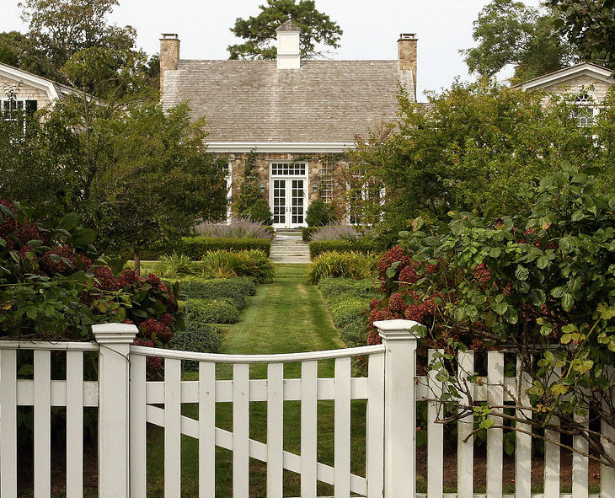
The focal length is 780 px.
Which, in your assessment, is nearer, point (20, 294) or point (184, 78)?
point (20, 294)

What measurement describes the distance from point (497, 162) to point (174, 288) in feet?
11.7

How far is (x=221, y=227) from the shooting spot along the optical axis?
22.0m

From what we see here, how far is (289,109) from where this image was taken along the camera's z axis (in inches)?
1194

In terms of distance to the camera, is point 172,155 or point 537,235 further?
point 172,155

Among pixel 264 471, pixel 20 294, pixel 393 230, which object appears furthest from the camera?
pixel 393 230

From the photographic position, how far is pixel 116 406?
3327 millimetres

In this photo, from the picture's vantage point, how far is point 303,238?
24.5m

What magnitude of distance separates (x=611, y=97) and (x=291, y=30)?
2362 centimetres

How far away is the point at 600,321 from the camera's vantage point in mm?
3309

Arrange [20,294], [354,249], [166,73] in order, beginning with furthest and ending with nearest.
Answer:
[166,73]
[354,249]
[20,294]

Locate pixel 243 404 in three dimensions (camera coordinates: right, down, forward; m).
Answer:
(-0.28, 0.69, 3.40)

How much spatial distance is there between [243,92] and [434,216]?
21.2m

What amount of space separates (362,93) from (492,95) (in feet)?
64.9

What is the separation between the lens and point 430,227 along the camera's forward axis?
383cm

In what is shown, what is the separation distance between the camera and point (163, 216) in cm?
933

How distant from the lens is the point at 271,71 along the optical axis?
105ft

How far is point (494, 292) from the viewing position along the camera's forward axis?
134 inches

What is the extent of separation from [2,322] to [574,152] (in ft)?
21.3

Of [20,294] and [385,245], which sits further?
[385,245]

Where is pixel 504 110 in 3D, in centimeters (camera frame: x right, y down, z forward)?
(288, -202, 1147)

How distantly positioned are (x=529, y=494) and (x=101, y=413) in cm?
193

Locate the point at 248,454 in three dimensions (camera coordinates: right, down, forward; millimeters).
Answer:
(-263, 922, 3460)
